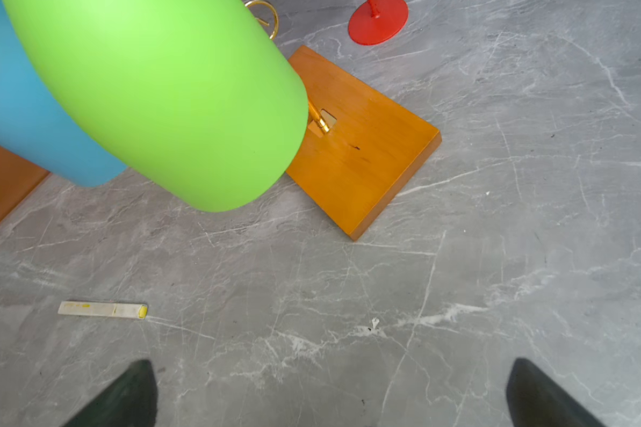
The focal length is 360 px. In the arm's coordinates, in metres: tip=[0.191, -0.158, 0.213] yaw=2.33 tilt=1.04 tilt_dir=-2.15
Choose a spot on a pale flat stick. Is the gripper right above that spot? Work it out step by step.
Pale flat stick: pixel (102, 310)
Going straight down, the gripper lands at: (432, 395)
Offset right in the picture ≈ -0.343 m
Offset up in the picture ≈ 0.079 m
Picture right, in the arm's axes = (cos(yaw), sin(yaw)) = (cos(2.33), sin(2.33)) = (-0.688, 0.725)
Picture up, in the arm's axes = (-sin(yaw), cos(yaw)) = (-0.725, -0.688)
Move = offset right * picture right + offset up * picture up = -0.343 * (-0.688, 0.725) + 0.079 * (-0.725, -0.688) = (0.179, -0.303) m
New position = tip + move = (0.191, -0.158) + (0.179, -0.303) = (0.370, -0.461) m
Distance to move = sqrt(0.179^2 + (-0.303)^2) = 0.352 m
Lined up (within 0.02 m)? 0.352 >= 0.02, so no
